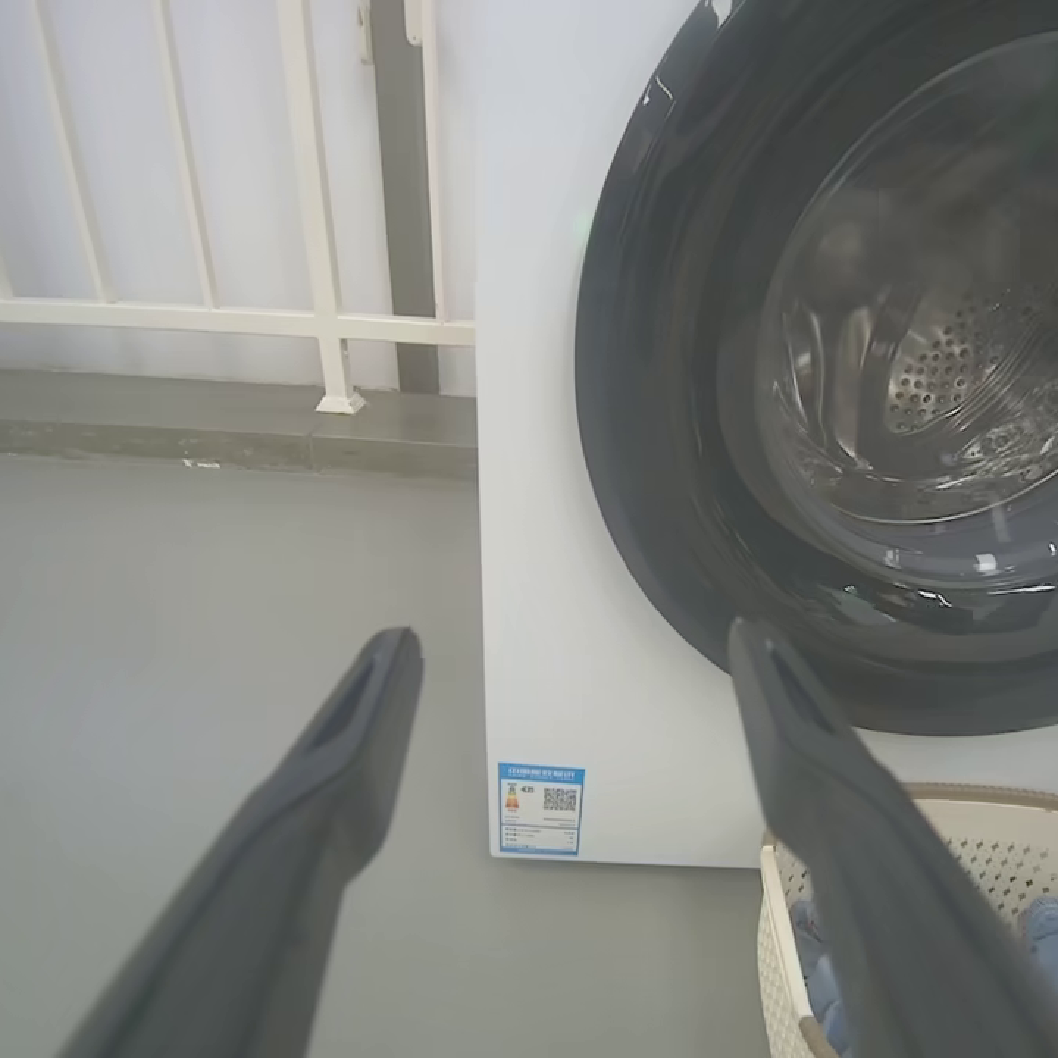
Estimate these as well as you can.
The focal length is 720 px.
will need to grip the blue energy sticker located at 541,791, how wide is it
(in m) 0.064
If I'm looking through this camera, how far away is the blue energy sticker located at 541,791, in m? 0.557
